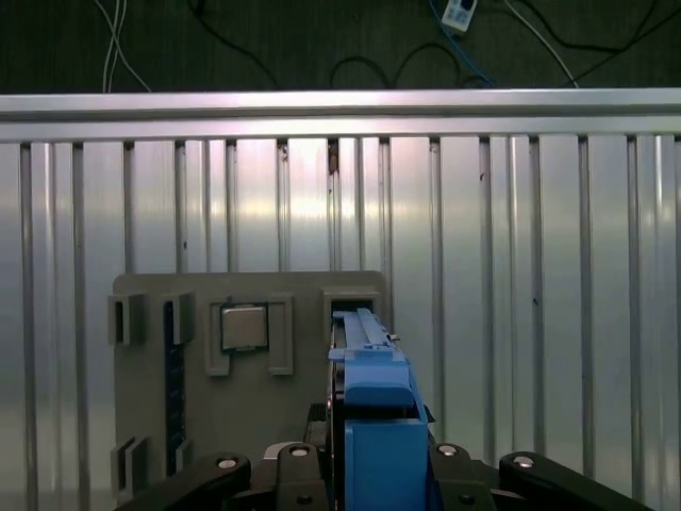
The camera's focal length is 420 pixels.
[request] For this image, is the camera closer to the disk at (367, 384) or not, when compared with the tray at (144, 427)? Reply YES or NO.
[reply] YES
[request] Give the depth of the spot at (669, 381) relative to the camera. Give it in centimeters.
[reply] 33.7 centimeters
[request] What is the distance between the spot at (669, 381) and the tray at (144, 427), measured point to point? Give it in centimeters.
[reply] 41.7 centimeters
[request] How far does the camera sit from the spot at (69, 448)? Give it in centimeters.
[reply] 32.6 centimeters
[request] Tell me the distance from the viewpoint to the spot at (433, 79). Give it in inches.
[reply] 46.3 inches
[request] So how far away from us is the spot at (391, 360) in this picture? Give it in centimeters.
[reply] 12.9 centimeters
